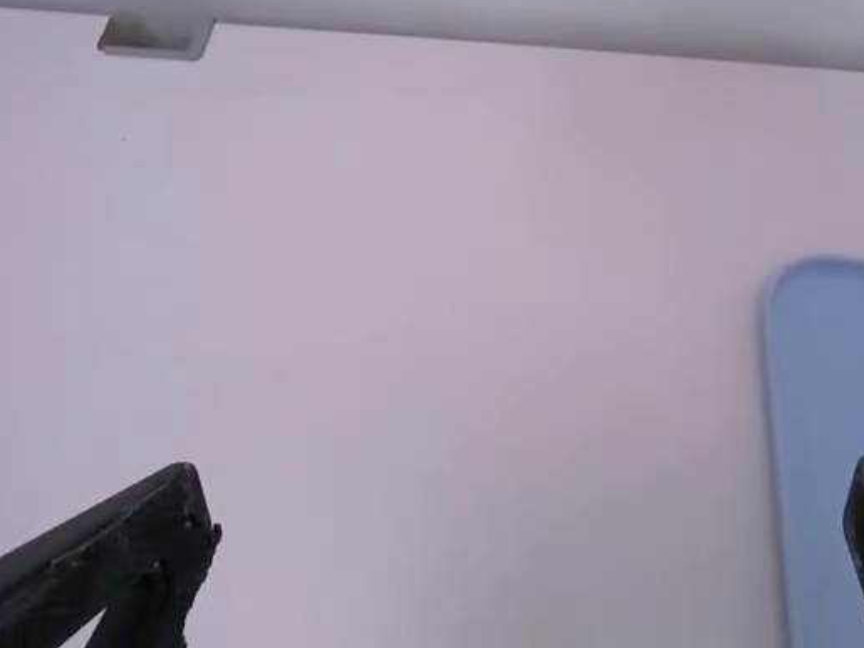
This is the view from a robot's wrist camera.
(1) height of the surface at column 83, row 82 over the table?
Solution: 0.0 cm
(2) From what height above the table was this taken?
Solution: 31.0 cm
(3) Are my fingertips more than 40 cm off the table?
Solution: no
